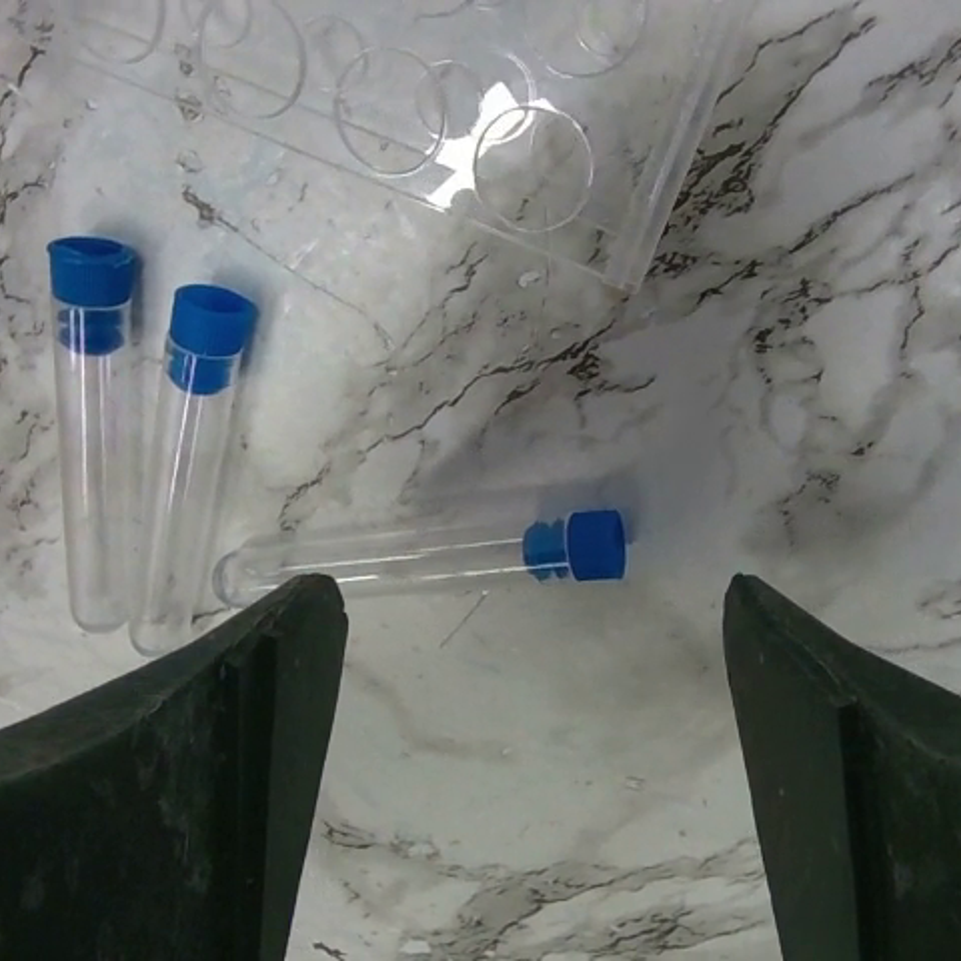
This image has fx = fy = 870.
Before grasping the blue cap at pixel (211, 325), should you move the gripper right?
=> no
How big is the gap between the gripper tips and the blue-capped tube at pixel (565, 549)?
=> 0.5 in
